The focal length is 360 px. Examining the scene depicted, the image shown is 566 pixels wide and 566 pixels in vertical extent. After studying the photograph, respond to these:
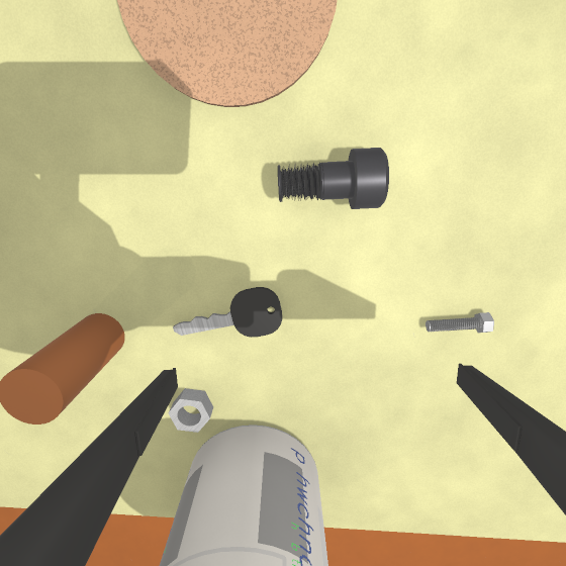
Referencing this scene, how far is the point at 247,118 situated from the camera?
15.9 cm

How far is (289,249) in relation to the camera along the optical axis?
176mm

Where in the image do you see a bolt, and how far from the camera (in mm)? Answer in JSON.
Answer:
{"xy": [341, 179], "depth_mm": 147}

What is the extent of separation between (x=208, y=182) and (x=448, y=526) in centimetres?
24.7

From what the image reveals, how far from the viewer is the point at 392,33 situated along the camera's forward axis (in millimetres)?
150

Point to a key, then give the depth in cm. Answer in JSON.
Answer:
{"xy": [242, 315], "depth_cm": 18.3}

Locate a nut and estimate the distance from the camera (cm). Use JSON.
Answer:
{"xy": [188, 417], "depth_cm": 19.9}

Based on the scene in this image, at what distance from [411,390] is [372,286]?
0.213 feet

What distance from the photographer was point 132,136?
162mm

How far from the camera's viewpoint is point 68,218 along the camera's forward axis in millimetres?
172

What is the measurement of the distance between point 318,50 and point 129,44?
7.9cm

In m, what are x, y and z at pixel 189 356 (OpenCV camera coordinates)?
(-0.050, 0.039, 0.193)

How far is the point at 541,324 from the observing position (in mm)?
187

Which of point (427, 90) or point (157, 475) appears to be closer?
point (427, 90)

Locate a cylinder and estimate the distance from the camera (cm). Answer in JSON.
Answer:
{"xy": [61, 370], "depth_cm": 14.0}

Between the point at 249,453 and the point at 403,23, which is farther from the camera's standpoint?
the point at 249,453

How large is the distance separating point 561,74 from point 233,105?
14.0 centimetres

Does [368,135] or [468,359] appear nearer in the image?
[368,135]

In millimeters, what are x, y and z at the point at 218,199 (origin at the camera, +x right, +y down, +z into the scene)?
(-30, -39, 169)

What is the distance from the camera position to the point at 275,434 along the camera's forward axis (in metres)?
0.196

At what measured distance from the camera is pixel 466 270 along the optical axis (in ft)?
0.587
